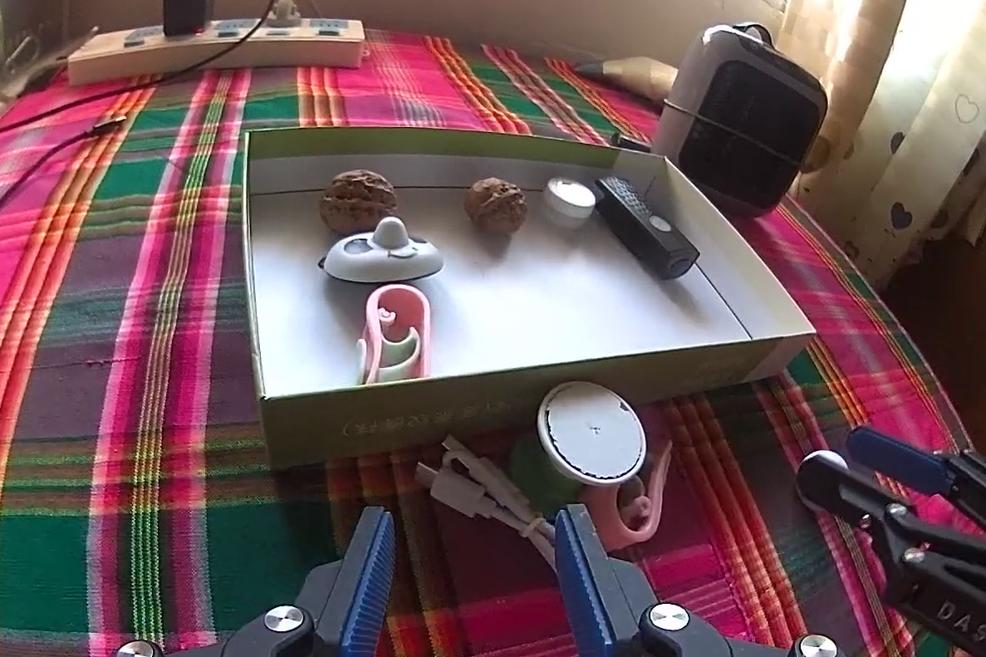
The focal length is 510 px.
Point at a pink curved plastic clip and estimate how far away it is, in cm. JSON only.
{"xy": [396, 310], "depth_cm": 17.3}
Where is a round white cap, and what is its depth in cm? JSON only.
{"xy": [595, 441], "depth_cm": 14.0}
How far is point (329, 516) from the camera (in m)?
0.141
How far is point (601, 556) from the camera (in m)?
0.097
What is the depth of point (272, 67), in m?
0.319
